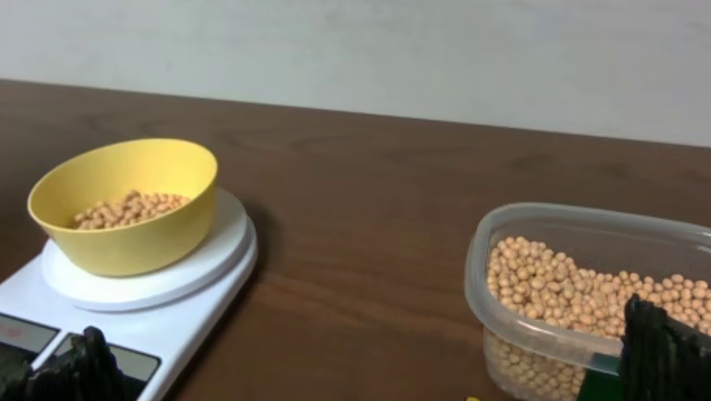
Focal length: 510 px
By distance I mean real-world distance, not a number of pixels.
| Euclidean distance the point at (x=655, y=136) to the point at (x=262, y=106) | 474 millimeters |
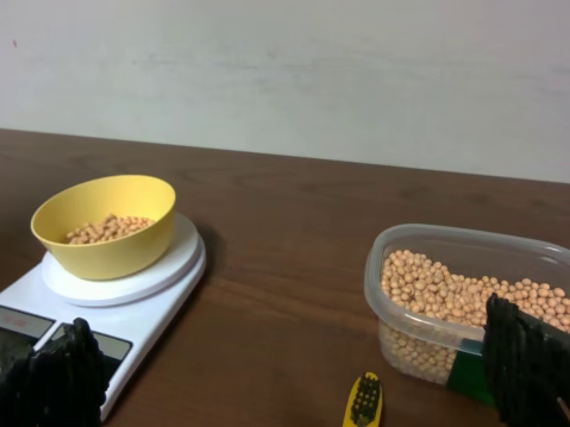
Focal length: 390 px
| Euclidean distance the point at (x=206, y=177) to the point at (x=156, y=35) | 247 millimeters |
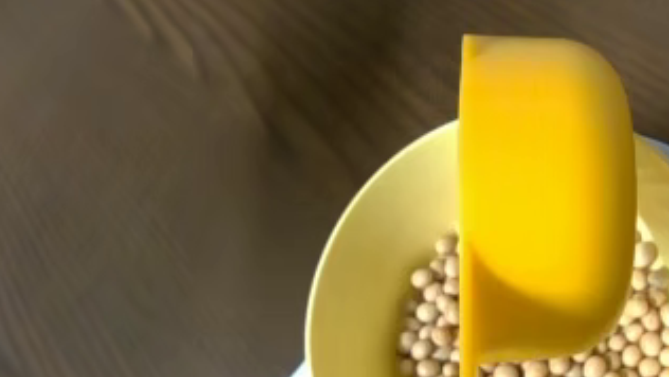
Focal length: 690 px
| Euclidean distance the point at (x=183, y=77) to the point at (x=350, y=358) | 269 millimeters |
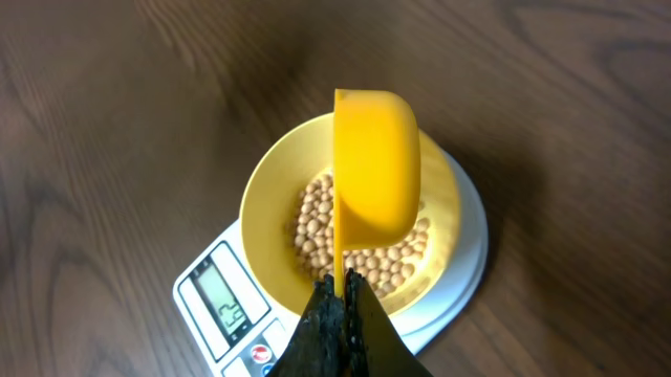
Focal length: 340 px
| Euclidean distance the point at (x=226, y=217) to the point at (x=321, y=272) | 128 millimeters |
